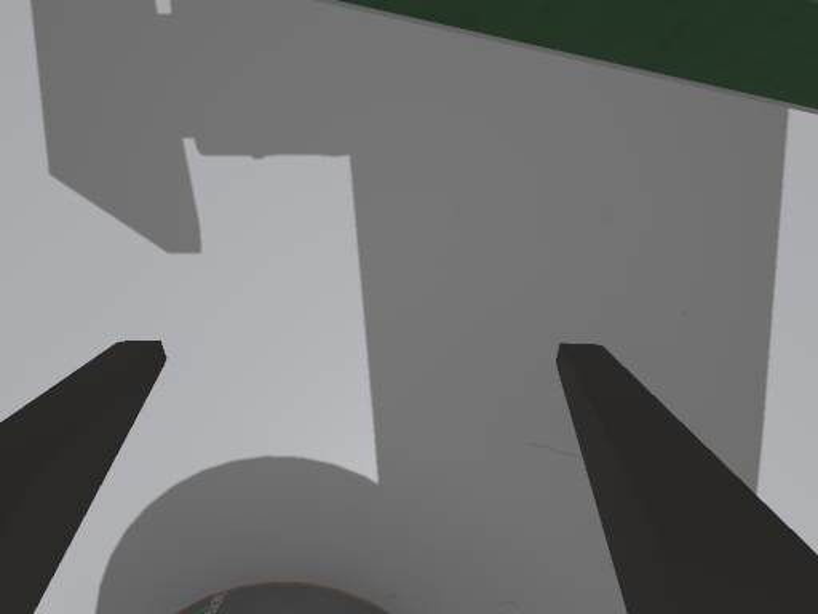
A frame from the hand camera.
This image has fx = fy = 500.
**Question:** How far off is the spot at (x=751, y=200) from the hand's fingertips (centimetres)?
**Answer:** 9.1

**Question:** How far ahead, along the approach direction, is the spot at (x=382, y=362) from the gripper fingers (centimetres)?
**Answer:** 1.6

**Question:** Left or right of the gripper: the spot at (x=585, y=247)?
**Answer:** right

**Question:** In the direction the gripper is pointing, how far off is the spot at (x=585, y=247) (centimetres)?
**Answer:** 2.9

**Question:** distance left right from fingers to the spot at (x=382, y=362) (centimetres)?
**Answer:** 0.3 to the right

